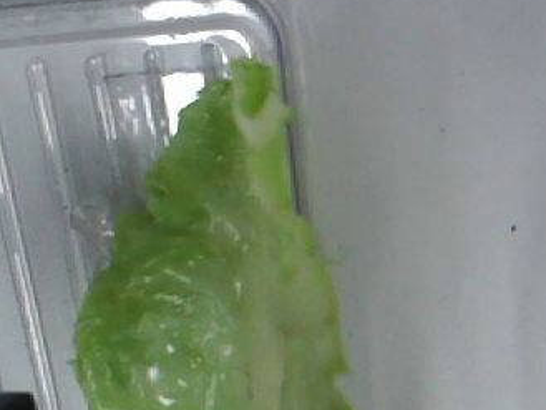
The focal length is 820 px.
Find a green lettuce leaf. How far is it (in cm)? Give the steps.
Position in the image: (213, 362)
Endpoints: (84, 391), (342, 355)
Size in pixels = sqrt((342 - 84)**2 + (391 - 355)**2) = 260 px
Actual size ~ 5.3 cm
Distance from the camera = focal length * actual size / size in pixels = 820 * 5.3 / 260 = 16.7 cm
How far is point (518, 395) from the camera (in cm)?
18.3
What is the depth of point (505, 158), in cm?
16.9
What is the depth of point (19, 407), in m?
0.11
